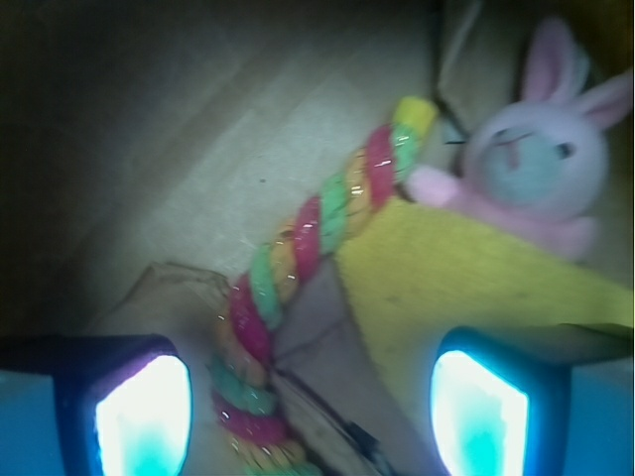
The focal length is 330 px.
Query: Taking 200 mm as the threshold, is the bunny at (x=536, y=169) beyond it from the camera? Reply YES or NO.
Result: NO
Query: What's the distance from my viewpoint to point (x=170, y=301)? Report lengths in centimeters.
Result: 10.9 cm
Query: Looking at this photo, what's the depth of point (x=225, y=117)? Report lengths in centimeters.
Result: 10.5 cm
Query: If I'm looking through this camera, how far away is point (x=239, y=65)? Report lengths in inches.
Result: 4.0 in
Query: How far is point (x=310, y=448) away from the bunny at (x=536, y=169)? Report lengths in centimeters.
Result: 10.7 cm
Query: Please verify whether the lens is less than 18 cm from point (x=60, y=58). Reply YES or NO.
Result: YES
